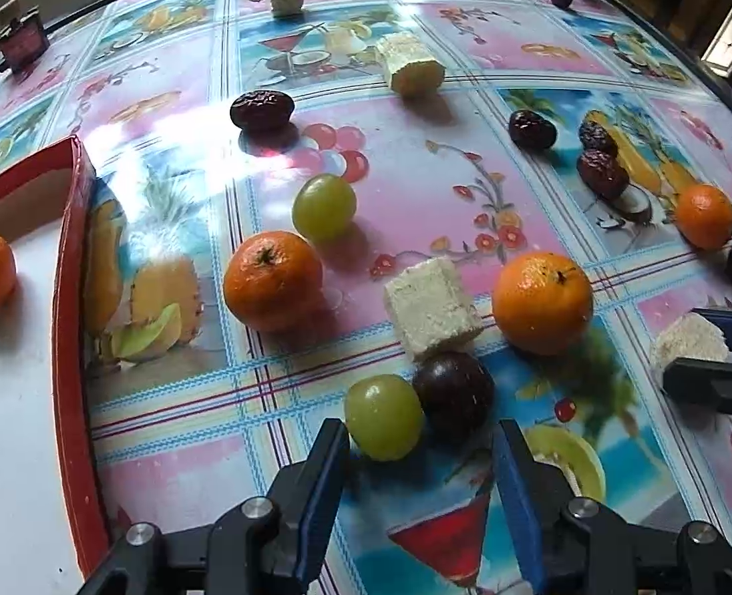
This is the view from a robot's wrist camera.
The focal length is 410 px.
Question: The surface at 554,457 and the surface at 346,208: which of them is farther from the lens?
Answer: The surface at 346,208.

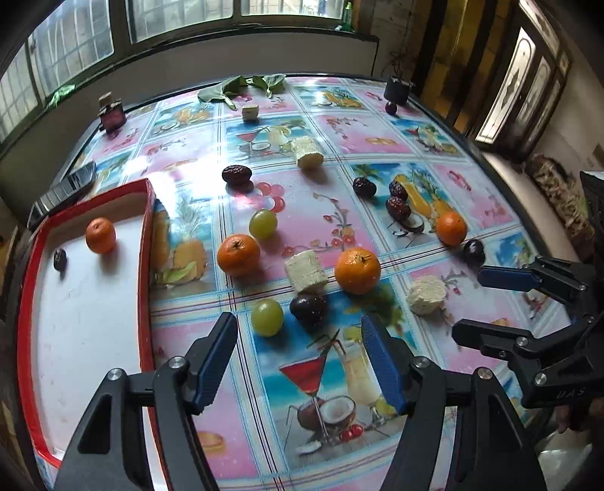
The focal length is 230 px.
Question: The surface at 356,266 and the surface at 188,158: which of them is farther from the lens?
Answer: The surface at 188,158.

